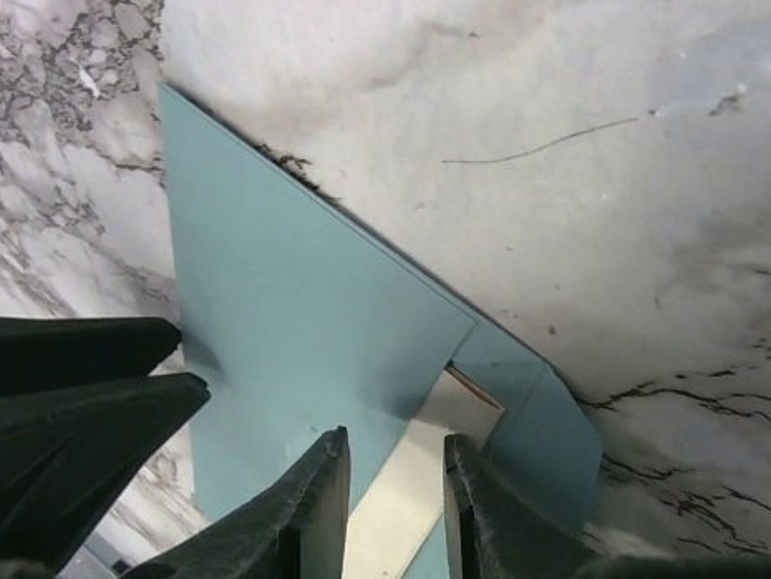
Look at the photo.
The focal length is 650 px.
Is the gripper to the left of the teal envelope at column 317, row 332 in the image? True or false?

false

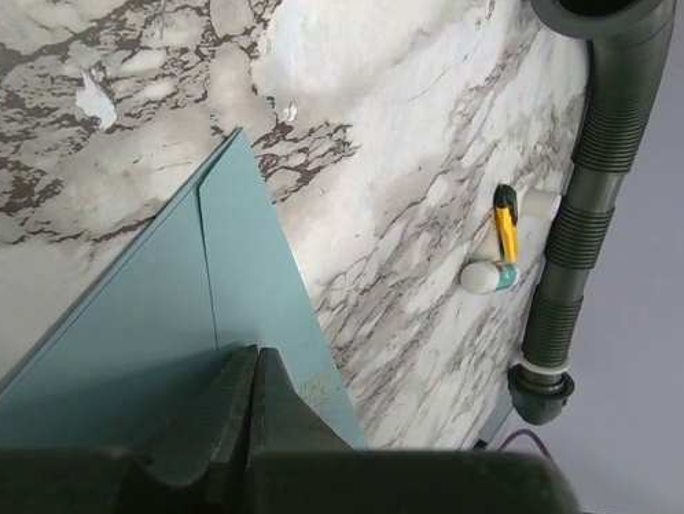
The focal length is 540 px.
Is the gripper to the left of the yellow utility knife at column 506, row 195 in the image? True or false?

true

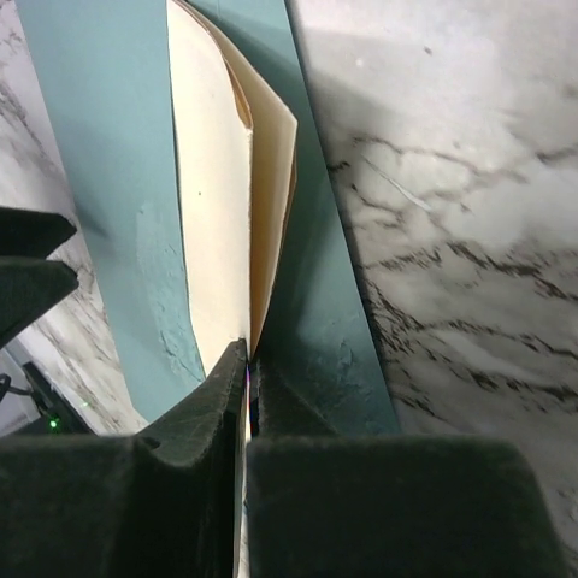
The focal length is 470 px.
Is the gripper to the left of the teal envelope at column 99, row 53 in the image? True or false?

false

